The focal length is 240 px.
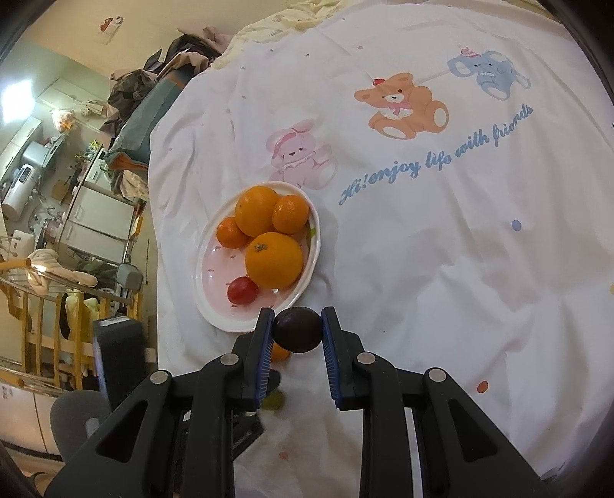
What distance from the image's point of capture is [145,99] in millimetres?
500

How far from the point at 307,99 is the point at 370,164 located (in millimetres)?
202

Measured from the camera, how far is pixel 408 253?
7.57 inches

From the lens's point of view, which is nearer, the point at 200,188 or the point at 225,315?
the point at 225,315

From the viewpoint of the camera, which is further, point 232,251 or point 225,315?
point 232,251

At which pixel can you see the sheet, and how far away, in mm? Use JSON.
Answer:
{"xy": [441, 268], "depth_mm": 176}

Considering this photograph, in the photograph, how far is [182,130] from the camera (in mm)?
493

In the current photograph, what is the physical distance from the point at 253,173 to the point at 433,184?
0.26m

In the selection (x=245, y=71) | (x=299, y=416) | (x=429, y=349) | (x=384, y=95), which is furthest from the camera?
(x=245, y=71)

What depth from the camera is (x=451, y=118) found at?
193 millimetres

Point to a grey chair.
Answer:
(77, 418)

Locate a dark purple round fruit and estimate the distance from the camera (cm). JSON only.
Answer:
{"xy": [297, 330], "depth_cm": 10.9}

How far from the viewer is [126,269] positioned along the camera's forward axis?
1.60 meters

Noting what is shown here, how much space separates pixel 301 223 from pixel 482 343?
0.682 ft

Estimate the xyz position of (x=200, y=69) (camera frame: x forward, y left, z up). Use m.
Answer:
(0.642, 0.376, 0.716)

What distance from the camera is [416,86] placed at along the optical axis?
0.740ft

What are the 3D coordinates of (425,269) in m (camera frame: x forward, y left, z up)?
(0.183, -0.110, -0.012)

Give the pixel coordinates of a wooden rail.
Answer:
(46, 345)

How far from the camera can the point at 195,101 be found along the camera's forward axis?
0.52 meters

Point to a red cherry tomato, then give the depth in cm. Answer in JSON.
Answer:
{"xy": [242, 289], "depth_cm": 26.7}

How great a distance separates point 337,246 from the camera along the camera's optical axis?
231mm

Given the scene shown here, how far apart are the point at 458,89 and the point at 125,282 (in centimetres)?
213.6
